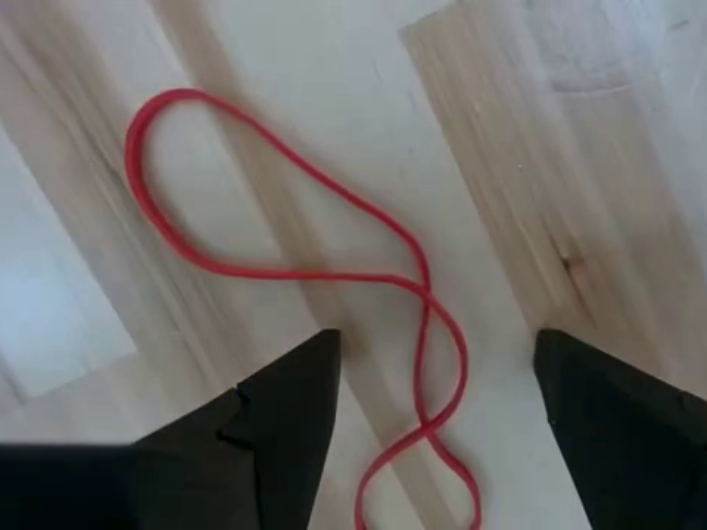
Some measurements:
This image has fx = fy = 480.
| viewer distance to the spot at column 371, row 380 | 10.8 centimetres. |
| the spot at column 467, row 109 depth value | 9.2 centimetres. |
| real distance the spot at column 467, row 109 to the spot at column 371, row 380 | 6.1 centimetres. |
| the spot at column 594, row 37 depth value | 8.5 centimetres. |
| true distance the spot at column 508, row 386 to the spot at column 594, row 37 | 7.3 centimetres. |
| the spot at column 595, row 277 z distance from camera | 9.6 centimetres. |
